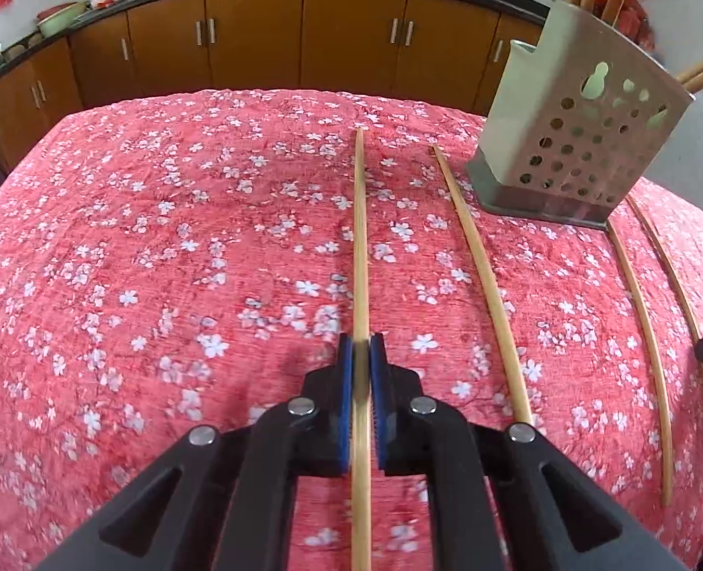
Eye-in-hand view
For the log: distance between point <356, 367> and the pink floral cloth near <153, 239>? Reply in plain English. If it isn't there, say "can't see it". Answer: The actual distance between point <356, 367> and the pink floral cloth near <153, 239> is close to 13.0 cm.
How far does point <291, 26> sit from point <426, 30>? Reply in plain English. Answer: The direct distance between point <426, 30> and point <291, 26> works out to 50.7 cm.
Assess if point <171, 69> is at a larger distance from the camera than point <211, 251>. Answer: Yes.
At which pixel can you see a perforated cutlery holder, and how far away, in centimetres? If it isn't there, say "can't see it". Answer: <584, 135>, 13.4 cm
